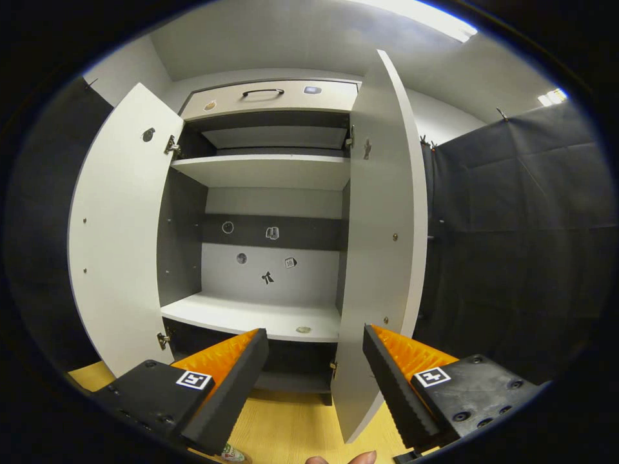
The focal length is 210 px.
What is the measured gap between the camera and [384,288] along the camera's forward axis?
0.691ft

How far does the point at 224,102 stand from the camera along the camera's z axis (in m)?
0.433

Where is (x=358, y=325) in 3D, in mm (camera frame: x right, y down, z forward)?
(76, 166, 287)

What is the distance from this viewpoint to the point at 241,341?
0.116 metres

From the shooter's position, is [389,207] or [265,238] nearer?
[389,207]

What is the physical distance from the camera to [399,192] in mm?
193

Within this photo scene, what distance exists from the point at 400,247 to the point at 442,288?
1.019 meters

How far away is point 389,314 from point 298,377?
1.650 feet

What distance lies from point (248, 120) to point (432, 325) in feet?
4.450

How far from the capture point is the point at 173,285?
0.502 metres

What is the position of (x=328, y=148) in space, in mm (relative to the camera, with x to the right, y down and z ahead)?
(69, -349, 704)

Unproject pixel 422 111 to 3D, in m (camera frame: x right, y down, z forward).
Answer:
(0.911, -1.116, 1.226)

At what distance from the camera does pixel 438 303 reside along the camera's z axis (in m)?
0.917

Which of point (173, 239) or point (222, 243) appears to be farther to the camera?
point (222, 243)

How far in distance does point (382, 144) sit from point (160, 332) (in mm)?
678

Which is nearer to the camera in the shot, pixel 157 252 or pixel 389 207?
pixel 389 207

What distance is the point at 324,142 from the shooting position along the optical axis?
65.0 cm

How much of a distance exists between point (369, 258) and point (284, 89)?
0.536 meters

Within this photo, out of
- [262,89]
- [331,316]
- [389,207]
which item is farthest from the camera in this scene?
[331,316]

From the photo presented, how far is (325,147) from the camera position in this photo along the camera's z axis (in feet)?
2.294

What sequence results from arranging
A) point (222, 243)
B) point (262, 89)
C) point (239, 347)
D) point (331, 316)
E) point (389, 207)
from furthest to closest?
point (222, 243), point (331, 316), point (262, 89), point (389, 207), point (239, 347)

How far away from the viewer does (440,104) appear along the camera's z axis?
49.78 inches

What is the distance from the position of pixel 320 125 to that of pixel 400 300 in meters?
0.547
